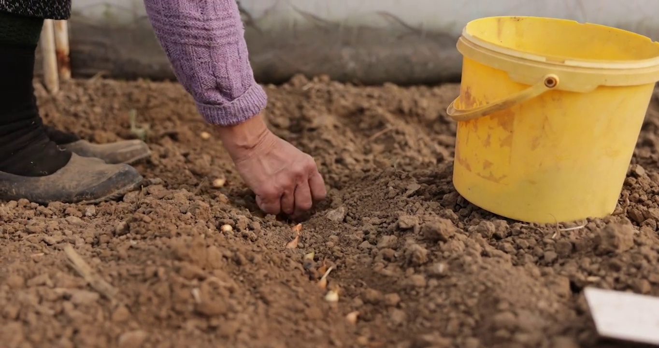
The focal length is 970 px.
I'm about to grab the wooden stick in ground at pixel 49,57. How wide is it?
0.02 m
Can you see whether the dark rubber boot at pixel 101,150 or the wooden stick in ground at pixel 49,57 is farther from the camera?
the wooden stick in ground
what's the real distance the dark rubber boot at pixel 101,150 to the bucket handle at pixel 503,103
0.62 m
